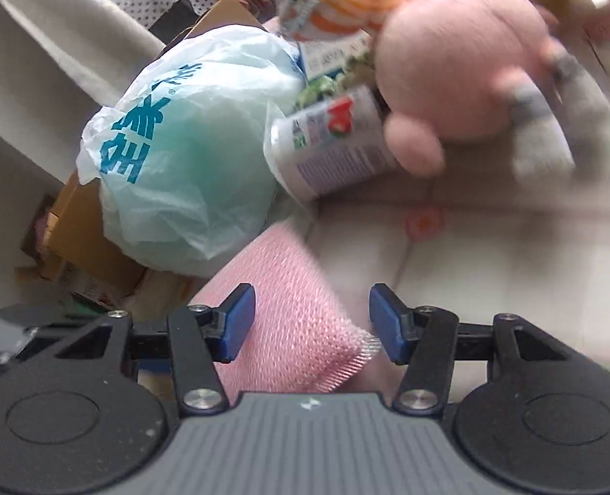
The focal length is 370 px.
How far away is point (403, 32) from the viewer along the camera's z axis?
5.32 inches

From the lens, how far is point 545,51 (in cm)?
10.9

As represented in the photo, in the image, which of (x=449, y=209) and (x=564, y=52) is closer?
(x=564, y=52)

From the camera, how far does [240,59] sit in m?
0.228

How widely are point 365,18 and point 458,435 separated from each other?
0.169 metres

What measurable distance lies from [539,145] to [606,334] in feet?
0.238

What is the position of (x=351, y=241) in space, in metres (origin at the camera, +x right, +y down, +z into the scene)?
(0.025, -0.003, 0.194)

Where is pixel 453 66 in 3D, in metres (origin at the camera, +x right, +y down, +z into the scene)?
(0.057, -0.068, 0.120)

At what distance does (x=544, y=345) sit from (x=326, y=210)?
0.519 feet

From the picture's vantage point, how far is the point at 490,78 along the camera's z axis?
0.115 meters

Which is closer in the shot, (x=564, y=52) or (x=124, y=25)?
(x=564, y=52)

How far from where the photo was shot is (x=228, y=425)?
0.055 m

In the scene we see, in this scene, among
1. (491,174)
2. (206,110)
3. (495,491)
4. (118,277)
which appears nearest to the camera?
(495,491)

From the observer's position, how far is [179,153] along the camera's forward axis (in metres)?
0.185

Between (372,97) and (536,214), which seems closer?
(536,214)

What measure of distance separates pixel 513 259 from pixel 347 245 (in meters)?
0.088

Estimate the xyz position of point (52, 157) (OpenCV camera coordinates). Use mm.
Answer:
(-743, -245, 869)

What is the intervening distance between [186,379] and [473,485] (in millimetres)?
54

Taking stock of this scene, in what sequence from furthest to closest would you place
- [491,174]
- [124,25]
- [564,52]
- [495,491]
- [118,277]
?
[124,25]
[118,277]
[491,174]
[564,52]
[495,491]

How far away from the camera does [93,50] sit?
0.830 meters

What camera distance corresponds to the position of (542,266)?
122 millimetres

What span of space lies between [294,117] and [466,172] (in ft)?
0.304

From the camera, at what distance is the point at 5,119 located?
0.742 metres
